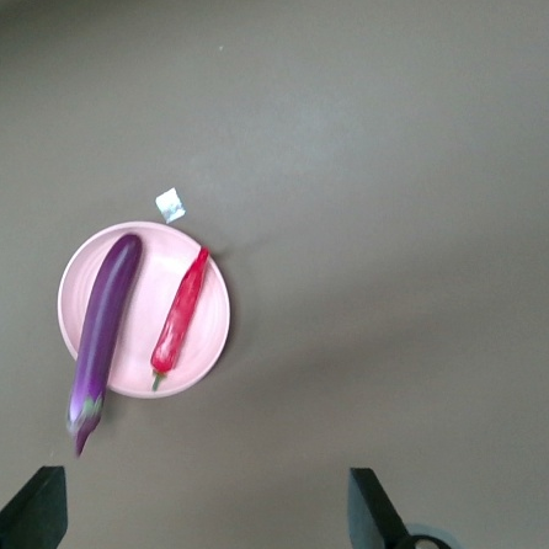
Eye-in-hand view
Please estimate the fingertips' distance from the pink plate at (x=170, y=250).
38.9 centimetres

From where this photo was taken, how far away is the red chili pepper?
52.5 centimetres

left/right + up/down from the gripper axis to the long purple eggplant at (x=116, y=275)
12.1 centimetres left / 5.6 centimetres up

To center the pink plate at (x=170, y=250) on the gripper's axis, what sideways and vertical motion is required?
6.6 centimetres left / 8.3 centimetres up

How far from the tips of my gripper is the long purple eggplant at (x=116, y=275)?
37.6 centimetres

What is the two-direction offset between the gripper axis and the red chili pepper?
5.6 centimetres left / 0.9 centimetres up

